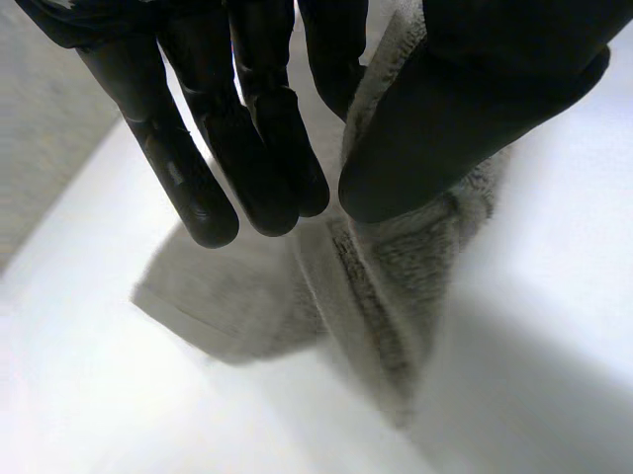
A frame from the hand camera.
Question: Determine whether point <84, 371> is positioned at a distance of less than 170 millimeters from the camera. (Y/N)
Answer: N

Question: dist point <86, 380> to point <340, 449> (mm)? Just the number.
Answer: 281

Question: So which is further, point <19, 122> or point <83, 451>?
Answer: point <19, 122>

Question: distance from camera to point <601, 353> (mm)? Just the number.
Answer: 212

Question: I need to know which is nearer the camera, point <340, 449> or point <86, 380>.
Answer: point <340, 449>

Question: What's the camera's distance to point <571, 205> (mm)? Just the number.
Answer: 248

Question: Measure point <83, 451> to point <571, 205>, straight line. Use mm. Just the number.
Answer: 445

